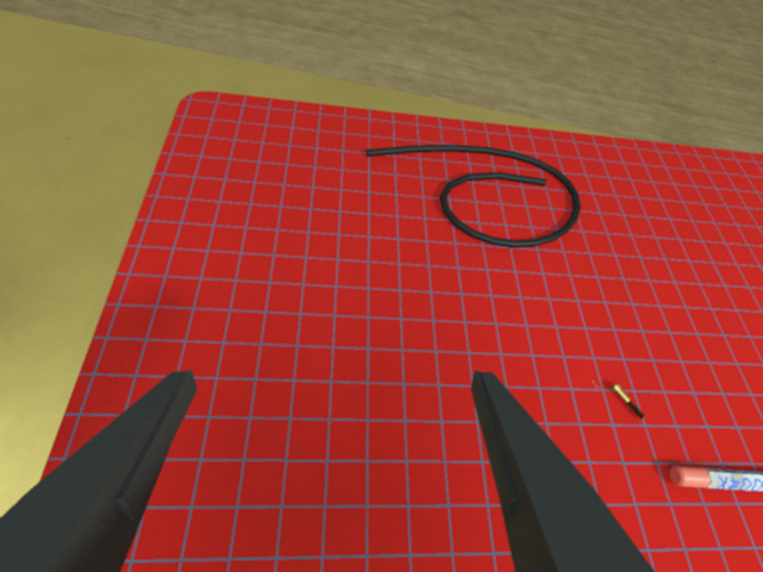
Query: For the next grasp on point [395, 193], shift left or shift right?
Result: right
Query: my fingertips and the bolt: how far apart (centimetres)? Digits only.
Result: 17.8
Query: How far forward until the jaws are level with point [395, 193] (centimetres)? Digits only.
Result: 18.0
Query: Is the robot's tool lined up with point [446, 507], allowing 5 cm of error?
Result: no
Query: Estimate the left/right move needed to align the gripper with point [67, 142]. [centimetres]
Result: 17.8 to the left
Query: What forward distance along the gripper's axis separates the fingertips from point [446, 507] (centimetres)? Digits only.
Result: 2.3
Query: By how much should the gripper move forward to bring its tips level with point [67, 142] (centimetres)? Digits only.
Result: 18.6
